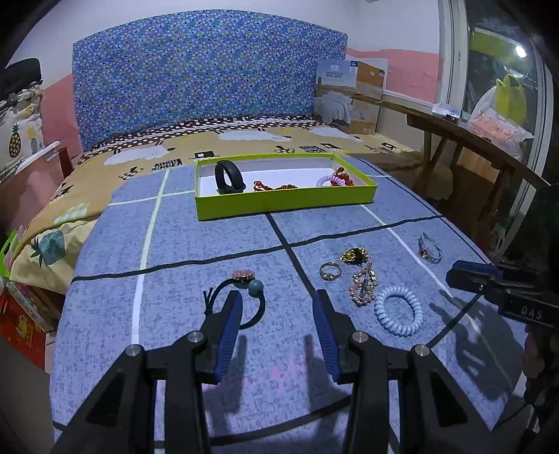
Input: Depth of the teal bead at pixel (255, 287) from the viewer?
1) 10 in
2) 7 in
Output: 2
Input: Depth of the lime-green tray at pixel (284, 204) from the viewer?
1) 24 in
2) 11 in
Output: 2
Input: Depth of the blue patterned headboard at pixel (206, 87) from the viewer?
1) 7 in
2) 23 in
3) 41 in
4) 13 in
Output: 3
